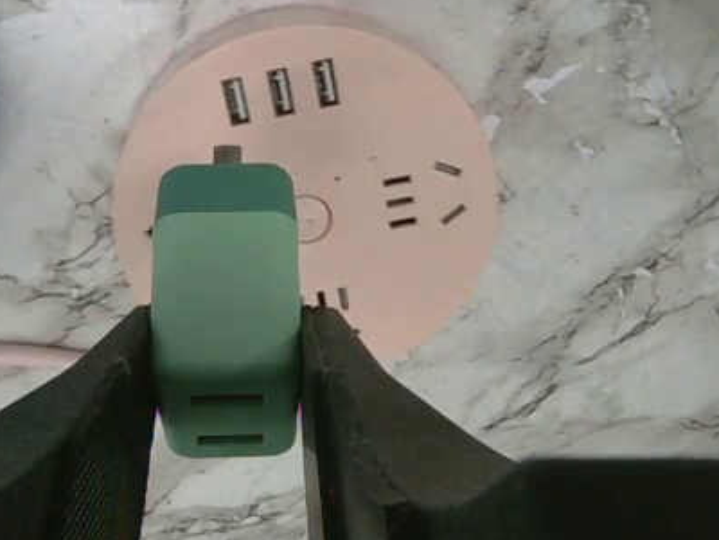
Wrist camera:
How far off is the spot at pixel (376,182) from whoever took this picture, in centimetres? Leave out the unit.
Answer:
21.6
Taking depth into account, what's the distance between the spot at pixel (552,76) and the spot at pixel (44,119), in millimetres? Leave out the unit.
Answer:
154
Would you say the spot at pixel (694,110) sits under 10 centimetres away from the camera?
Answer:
No.
